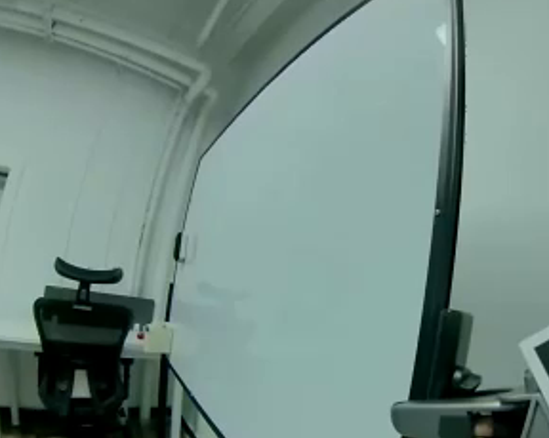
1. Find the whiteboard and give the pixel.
(313,277)
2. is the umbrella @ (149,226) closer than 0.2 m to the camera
no umbrella in view
